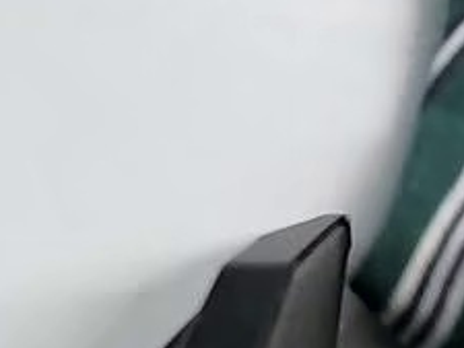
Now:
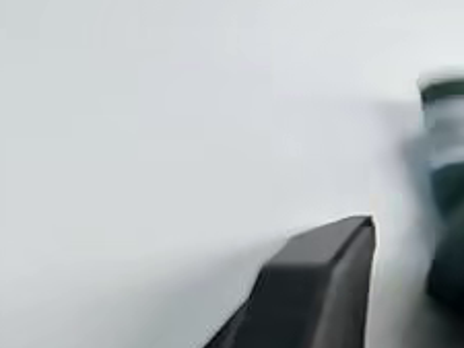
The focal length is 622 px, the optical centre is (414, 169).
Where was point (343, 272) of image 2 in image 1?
on the gripper
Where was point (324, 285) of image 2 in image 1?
on the gripper
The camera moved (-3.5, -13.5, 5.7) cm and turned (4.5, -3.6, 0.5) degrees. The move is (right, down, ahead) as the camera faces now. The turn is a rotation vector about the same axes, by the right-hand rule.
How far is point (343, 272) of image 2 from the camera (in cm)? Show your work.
In image 1: it moves with the camera, so can't triangulate
Depth ~ 7.8 cm
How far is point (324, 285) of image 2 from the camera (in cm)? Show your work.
In image 1: it moves with the camera, so can't triangulate
Depth ~ 7.3 cm
